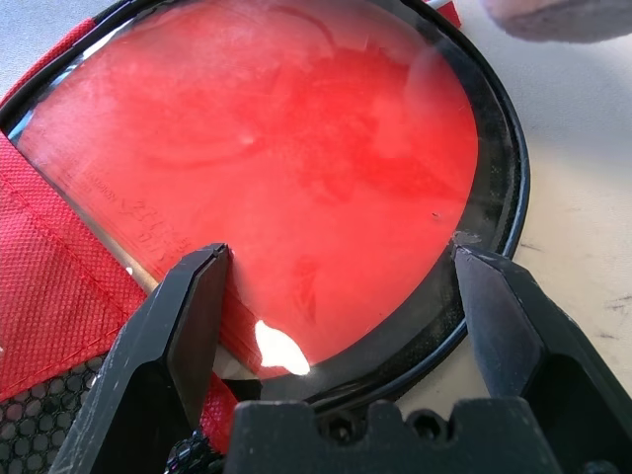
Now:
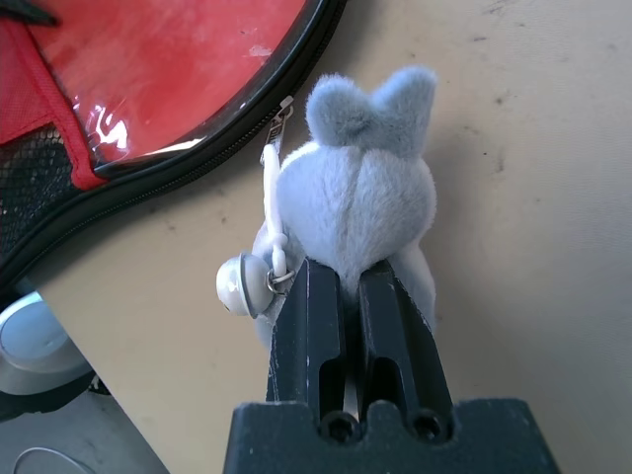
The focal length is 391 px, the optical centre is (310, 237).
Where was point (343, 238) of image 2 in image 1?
out of view
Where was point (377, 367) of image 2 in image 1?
on the gripper
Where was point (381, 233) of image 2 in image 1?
out of view
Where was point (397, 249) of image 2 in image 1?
out of view
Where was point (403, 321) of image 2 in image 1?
on the gripper
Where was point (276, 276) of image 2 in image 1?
out of view
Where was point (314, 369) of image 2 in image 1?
on the gripper
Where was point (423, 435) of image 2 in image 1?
on the gripper
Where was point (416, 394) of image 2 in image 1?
on the gripper
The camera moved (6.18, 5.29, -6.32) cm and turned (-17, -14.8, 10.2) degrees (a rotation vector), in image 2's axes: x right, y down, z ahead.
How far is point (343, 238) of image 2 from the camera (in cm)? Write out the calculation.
In image 1: out of view, so can't triangulate
Depth ≈ 9.8 cm
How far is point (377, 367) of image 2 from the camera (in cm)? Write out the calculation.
In image 1: it moves with the camera, so can't triangulate
Depth ≈ 7.8 cm
